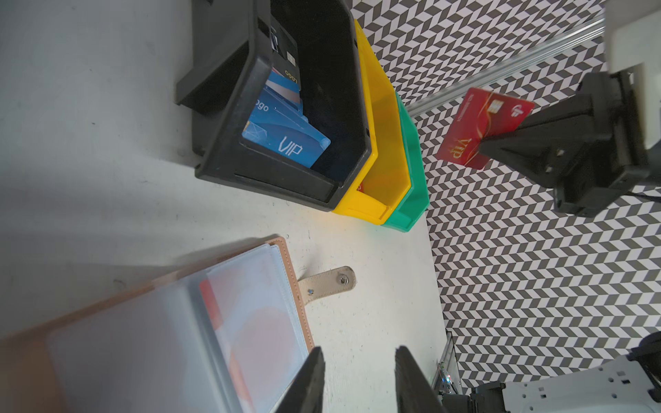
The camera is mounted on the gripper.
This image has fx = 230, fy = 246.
You point straight at the red card after moving 120 millimeters right and 65 millimeters up.
Depth-wise, along the approach, the red card lies in front of the fingers by 173 millimeters.
